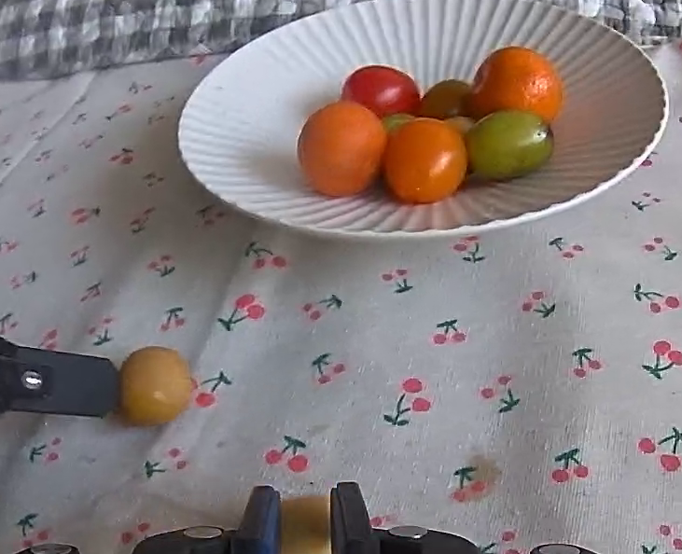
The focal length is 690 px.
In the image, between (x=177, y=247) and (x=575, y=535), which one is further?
(x=177, y=247)

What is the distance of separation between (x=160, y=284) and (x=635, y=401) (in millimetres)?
190

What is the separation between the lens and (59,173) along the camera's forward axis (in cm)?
37.4

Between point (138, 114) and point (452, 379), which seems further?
point (138, 114)

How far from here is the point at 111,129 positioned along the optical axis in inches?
15.97

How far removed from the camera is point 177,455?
0.22 metres

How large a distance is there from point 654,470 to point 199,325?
6.74 inches

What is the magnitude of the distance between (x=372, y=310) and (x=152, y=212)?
0.13 m

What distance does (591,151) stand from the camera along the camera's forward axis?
0.26 metres

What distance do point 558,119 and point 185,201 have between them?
177 mm

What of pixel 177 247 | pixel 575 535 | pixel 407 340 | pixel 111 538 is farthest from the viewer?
pixel 177 247

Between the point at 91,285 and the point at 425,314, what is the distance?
14.9 centimetres

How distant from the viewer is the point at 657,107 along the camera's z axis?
0.26 metres

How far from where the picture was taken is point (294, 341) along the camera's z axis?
0.25 m

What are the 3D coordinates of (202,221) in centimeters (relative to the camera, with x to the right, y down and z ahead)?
(-6.2, -2.5, 30.8)

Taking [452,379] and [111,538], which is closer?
[111,538]

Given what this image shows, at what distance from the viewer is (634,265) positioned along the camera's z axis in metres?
0.25

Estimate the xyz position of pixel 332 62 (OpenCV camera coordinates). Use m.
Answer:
(-0.004, -0.115, 0.362)

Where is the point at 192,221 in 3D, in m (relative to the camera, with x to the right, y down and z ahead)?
(-0.067, -0.025, 0.310)

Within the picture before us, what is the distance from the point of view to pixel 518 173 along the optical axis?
0.27m

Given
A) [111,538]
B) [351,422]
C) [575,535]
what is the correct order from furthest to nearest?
[351,422]
[111,538]
[575,535]

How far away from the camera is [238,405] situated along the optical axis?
0.769 feet

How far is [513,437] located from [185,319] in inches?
5.30
